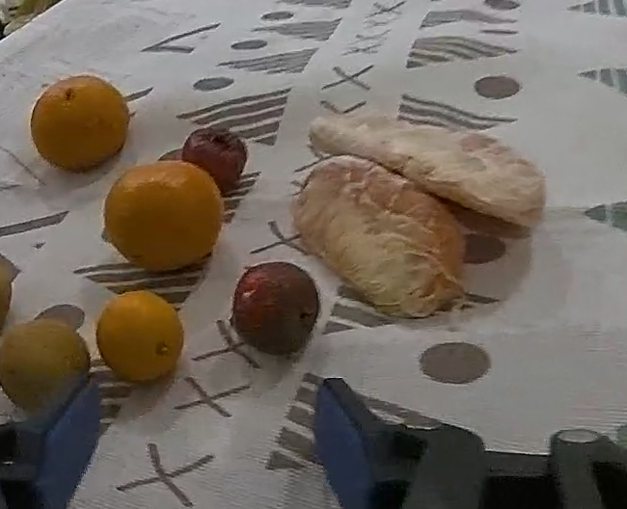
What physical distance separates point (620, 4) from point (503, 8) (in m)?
0.064

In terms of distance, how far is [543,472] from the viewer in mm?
90

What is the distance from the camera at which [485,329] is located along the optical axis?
0.195 metres

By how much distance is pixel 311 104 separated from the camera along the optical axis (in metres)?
0.293

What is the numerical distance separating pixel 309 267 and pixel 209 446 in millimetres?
71

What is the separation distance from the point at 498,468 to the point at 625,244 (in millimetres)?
141

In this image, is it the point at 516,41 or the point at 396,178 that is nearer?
the point at 396,178

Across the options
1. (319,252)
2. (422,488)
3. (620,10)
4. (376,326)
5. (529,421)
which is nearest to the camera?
(422,488)

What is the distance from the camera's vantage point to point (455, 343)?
0.631ft

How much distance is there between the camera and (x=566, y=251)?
0.212 m

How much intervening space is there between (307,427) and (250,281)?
0.137 ft

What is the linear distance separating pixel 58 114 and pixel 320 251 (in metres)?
0.132

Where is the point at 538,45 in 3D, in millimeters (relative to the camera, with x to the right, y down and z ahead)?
(103, -91, 302)

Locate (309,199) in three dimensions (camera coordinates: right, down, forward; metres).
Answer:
(-0.001, -0.018, 0.237)

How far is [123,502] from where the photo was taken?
0.545 feet

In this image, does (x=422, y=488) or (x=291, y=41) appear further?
(x=291, y=41)

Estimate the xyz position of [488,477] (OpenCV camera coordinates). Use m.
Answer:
(0.023, 0.029, 0.088)

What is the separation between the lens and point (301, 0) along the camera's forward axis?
1.320 feet

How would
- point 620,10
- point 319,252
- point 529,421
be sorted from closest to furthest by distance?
point 529,421 < point 319,252 < point 620,10

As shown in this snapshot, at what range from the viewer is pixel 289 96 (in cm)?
29.8

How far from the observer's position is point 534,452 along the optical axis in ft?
0.531

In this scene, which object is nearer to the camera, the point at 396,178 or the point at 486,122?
the point at 396,178
